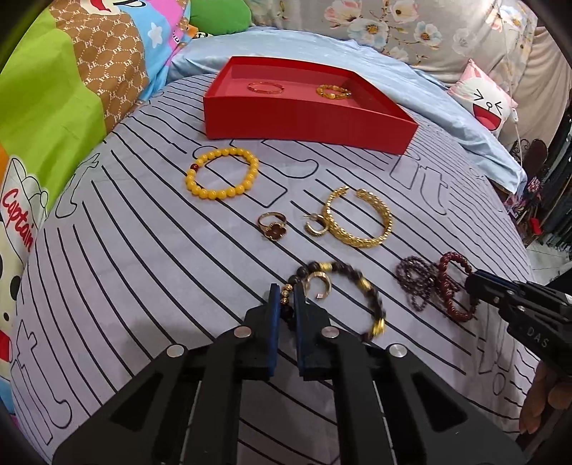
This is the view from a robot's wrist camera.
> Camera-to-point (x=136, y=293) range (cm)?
11.3
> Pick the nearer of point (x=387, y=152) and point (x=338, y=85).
point (x=387, y=152)
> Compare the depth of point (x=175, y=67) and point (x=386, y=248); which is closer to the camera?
point (x=386, y=248)
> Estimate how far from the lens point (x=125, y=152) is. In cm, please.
18.2
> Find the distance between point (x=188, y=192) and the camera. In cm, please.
16.3
